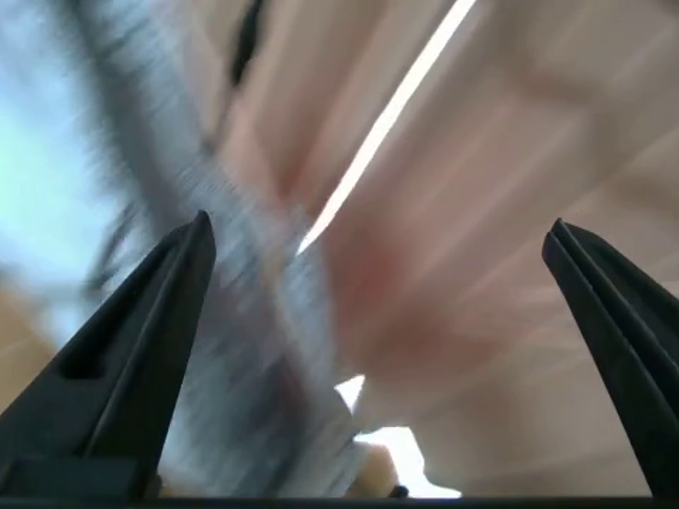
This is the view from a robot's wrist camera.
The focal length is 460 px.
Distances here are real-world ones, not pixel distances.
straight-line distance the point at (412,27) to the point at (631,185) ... 13.1 inches
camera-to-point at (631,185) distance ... 21.1 inches
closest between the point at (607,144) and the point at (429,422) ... The point at (607,144)
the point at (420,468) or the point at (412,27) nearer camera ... The point at (412,27)
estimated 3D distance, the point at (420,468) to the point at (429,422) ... 7.1 inches
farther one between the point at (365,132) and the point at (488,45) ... The point at (365,132)
